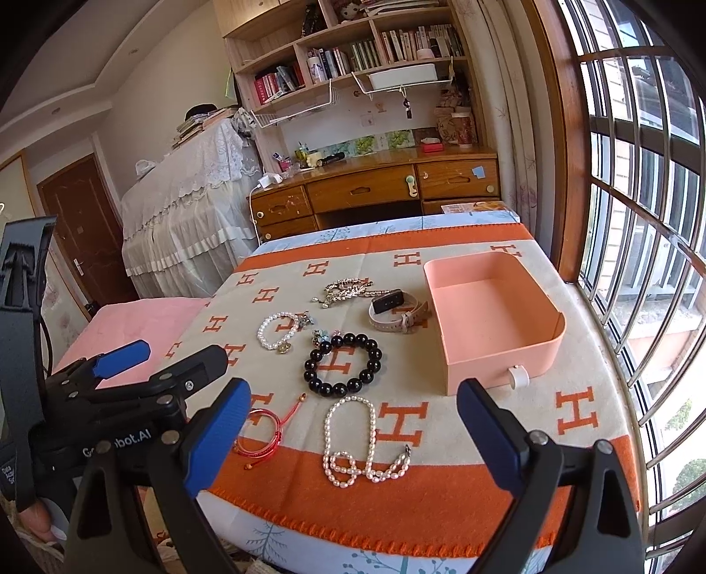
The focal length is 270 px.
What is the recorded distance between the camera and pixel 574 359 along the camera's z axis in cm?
21.2

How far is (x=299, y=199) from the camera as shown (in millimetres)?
1171

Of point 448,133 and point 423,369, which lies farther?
point 448,133

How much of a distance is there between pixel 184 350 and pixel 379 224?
0.50 metres

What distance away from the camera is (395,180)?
39.91 inches

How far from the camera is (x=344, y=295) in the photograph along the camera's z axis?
39.7cm

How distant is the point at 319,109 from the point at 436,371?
1457 millimetres

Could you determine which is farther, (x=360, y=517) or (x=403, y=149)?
(x=403, y=149)

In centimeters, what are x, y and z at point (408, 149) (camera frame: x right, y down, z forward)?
(29.1, -82.1, 124.2)

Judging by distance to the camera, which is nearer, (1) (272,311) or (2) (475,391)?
(2) (475,391)

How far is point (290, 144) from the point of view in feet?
4.85

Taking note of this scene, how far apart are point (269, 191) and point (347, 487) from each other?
1.27 meters

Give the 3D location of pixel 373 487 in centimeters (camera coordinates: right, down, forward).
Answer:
(1.6, 15.1, 18.5)

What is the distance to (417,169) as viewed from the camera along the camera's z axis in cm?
95.9

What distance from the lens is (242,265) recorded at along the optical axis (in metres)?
0.64

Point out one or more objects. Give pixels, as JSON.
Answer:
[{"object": "loose pearl necklace", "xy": [353, 446]}]

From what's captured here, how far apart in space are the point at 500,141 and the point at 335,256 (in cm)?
81.8

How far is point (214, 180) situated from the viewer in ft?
4.03
